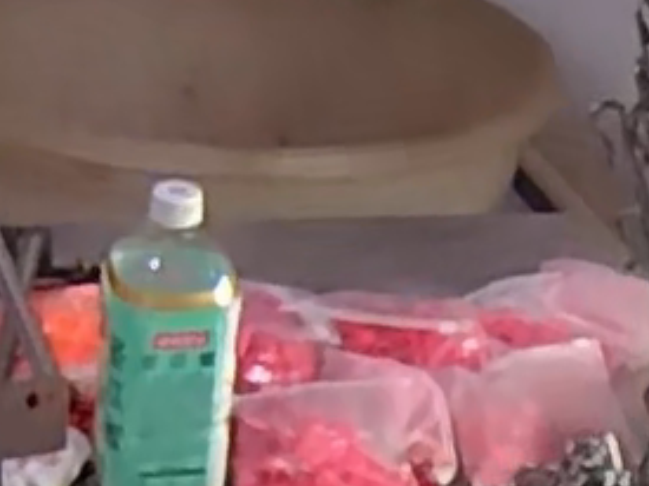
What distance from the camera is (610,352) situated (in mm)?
1125

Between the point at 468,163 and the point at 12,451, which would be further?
the point at 468,163

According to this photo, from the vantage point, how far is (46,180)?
153.8 centimetres

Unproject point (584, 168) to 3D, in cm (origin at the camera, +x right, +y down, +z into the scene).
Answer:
(30.0, -8.5, 171.8)

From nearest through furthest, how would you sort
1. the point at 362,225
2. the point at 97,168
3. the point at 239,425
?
the point at 239,425, the point at 362,225, the point at 97,168

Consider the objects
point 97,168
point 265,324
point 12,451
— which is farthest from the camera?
point 97,168

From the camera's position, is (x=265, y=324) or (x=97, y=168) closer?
(x=265, y=324)

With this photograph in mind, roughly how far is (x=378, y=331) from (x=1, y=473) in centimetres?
29.2

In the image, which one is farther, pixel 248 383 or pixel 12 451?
pixel 248 383

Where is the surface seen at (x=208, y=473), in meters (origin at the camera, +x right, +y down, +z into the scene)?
(-0.074, 0.147, 0.928)

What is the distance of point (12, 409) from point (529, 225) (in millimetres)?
631

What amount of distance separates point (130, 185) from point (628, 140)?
1.094 m

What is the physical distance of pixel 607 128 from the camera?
1.417 ft

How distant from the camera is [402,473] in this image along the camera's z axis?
3.227 feet

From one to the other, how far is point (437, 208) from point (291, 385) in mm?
416

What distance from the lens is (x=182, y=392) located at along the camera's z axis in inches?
35.18

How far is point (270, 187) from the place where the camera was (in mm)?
1458

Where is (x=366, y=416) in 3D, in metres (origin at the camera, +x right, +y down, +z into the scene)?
(0.030, 0.122, 1.029)

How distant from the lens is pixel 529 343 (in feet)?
3.704

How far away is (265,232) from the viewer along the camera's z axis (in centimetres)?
131.7

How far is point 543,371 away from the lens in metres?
1.100

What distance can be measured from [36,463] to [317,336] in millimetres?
242
